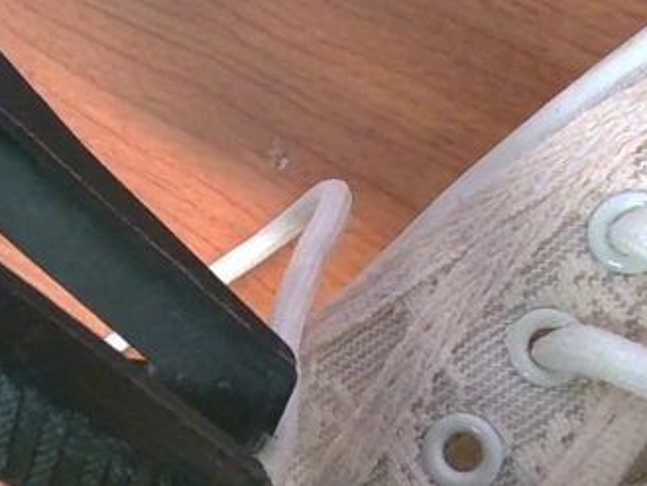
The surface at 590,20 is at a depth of 14.4 cm.
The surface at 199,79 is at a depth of 18.6 cm.
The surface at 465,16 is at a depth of 15.6 cm.
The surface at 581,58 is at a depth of 14.3 cm.
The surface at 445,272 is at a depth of 9.3 cm.
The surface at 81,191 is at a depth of 7.6 cm.
